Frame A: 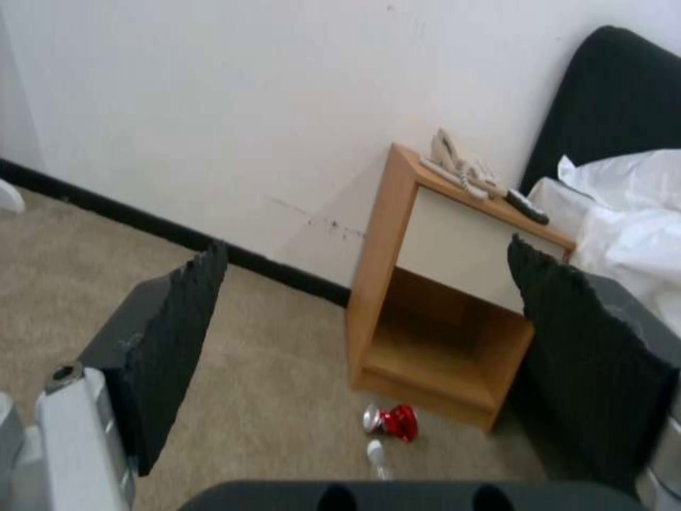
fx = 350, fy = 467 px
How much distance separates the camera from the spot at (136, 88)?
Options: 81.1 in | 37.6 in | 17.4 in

37.6 in

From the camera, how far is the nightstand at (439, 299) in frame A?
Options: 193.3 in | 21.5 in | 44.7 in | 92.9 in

44.7 in

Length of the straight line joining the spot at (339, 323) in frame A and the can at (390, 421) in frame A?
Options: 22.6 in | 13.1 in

13.1 in

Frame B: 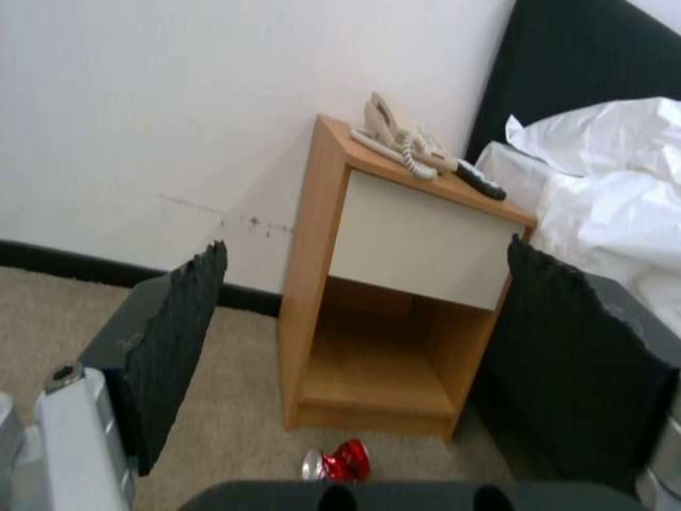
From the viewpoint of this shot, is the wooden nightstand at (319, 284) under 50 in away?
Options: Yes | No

Yes

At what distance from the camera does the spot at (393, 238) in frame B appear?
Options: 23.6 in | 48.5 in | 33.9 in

23.6 in

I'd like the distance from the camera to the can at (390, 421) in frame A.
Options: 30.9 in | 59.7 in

30.9 in

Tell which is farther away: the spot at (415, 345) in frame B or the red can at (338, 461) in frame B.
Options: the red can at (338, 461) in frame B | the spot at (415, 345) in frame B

the spot at (415, 345) in frame B

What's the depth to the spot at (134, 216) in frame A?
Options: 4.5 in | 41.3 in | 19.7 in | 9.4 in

41.3 in

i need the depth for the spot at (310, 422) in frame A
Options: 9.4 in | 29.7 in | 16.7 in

29.7 in

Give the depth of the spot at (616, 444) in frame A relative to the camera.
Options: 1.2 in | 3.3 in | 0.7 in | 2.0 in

3.3 in

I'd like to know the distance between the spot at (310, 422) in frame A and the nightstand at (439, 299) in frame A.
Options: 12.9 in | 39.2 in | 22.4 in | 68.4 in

22.4 in

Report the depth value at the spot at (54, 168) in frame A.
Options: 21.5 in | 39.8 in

39.8 in

